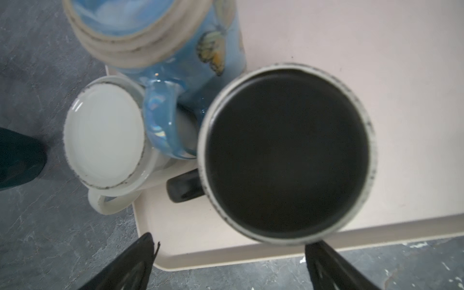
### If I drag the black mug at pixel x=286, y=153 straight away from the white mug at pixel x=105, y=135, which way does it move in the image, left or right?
right

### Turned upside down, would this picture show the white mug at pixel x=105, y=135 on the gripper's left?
no

